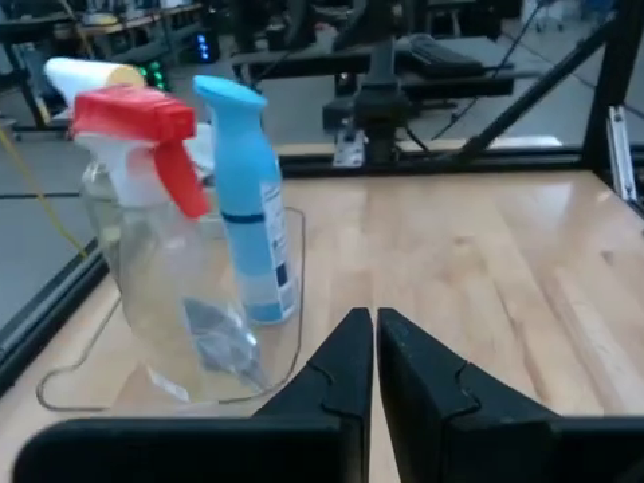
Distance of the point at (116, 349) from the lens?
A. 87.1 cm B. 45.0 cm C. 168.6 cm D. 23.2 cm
B
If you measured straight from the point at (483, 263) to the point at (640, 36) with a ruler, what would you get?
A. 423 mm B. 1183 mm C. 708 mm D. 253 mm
A
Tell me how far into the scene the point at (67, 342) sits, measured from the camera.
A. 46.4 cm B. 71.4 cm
A
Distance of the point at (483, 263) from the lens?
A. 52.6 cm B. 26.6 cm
A
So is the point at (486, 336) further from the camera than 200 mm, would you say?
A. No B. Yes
B
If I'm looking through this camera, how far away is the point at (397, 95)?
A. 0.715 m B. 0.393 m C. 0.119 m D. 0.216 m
A
